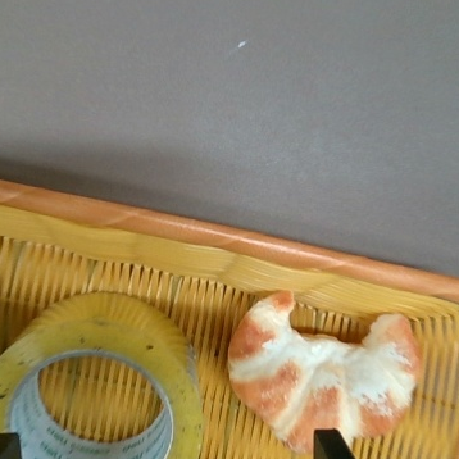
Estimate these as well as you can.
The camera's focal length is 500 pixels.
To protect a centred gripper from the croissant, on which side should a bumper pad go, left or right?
right
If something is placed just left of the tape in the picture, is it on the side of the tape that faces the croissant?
no
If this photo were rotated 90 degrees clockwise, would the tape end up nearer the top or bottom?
top
